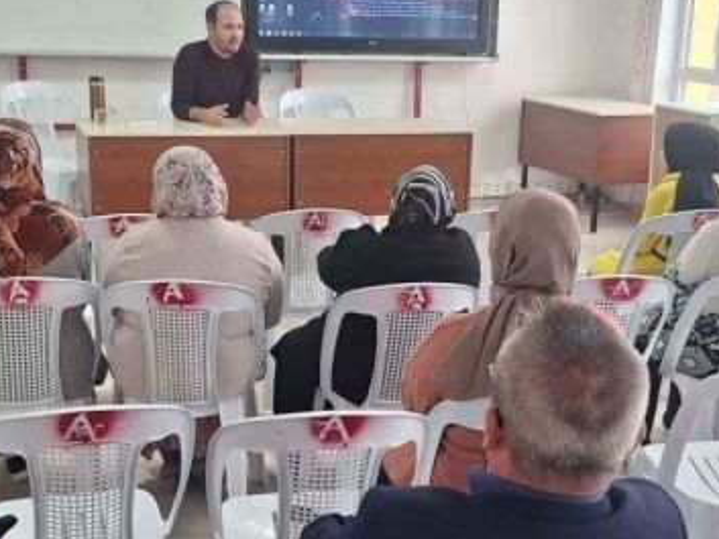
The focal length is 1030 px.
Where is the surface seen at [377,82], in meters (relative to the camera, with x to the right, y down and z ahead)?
(0.12, -1.23, 6.80)

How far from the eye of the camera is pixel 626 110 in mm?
6464

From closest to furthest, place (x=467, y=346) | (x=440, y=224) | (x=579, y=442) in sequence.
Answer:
(x=579, y=442) < (x=467, y=346) < (x=440, y=224)

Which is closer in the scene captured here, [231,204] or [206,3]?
[231,204]

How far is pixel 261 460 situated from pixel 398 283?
0.80m

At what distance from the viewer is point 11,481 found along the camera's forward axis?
314 cm

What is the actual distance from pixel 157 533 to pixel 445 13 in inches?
203

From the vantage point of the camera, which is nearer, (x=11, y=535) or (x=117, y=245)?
(x=11, y=535)

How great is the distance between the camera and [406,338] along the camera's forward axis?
2.71 m

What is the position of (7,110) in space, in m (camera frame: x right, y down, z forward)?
(-1.91, -0.87, 5.78)

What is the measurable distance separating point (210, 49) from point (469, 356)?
3240mm

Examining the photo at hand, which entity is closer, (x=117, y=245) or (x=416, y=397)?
(x=416, y=397)

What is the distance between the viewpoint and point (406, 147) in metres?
4.92

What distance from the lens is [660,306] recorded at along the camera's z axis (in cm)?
293

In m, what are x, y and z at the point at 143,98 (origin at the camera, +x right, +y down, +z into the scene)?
(-1.30, -1.03, 6.35)

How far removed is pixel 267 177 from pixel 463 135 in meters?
0.99

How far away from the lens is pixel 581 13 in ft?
23.2

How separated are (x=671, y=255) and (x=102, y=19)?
3875 mm

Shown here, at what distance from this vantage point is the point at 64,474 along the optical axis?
1.94 m

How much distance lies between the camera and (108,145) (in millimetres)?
4431

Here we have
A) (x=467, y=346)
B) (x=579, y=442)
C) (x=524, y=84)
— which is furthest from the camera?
(x=524, y=84)

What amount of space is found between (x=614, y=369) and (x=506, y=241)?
104 centimetres

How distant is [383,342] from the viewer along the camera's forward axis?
8.85 ft
